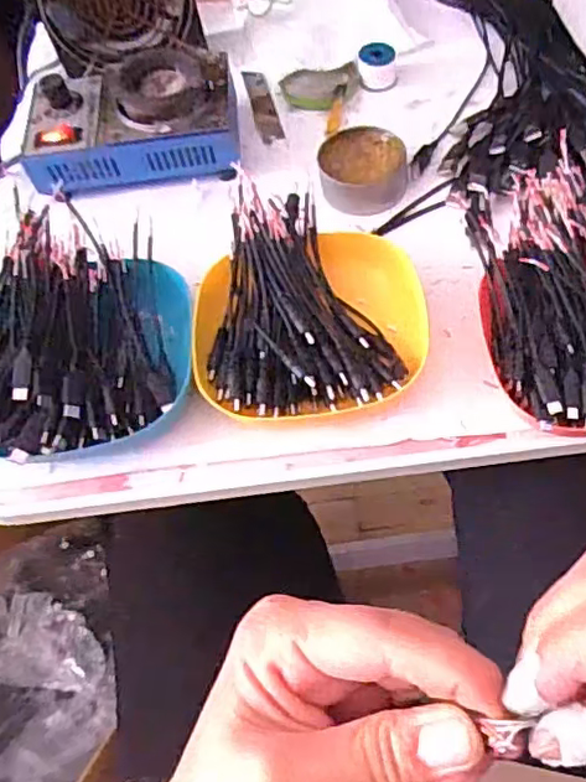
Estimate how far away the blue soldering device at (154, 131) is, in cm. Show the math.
Opposite edges: (24, 134), (237, 105)
Actual span ≈ 15.9 cm
Span in the image = √((237 - 24)² + (134 - 105)²) = 215 px
Focal length ≈ 700 px
Distance = focal length × actual span / span in the image = 700 × 15.9 / 215 = 51.8 cm
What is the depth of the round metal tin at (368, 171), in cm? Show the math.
Opposite edges: (318, 170), (409, 170)
Actual span ≈ 6.6 cm
Span in the image = 409 - 318 = 91 px
Distance = focal length × actual span / span in the image = 700 × 6.6 / 91 = 50.8 cm
